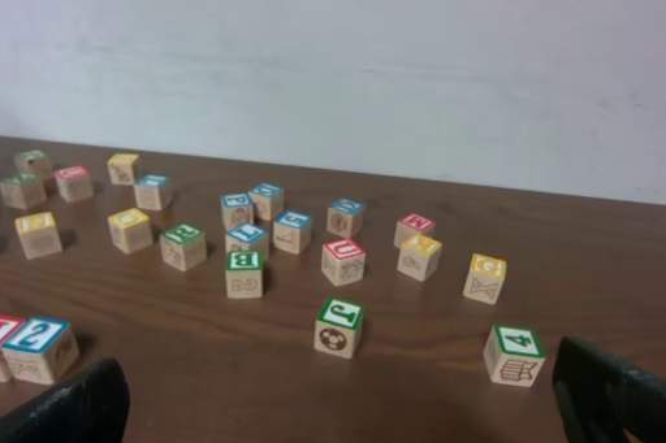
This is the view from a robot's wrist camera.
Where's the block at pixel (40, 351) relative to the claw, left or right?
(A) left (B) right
(A)
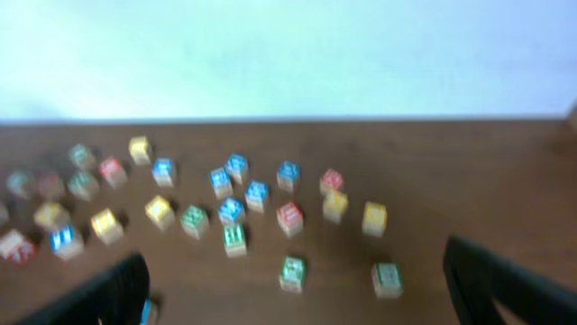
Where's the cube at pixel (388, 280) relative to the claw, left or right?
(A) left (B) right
(B)
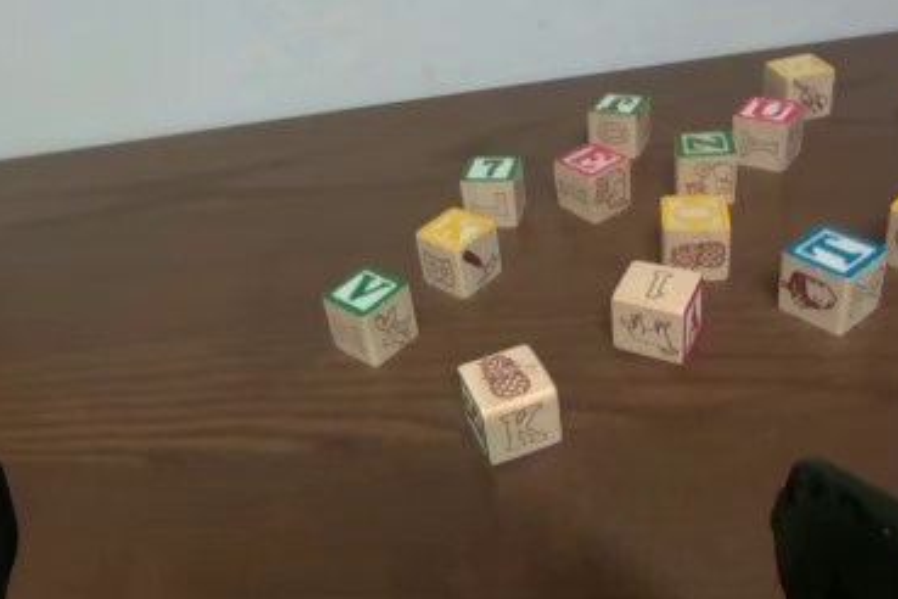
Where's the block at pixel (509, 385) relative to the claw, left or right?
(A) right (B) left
(A)
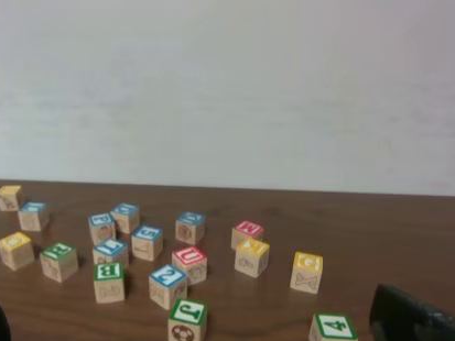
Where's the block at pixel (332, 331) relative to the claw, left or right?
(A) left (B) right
(B)
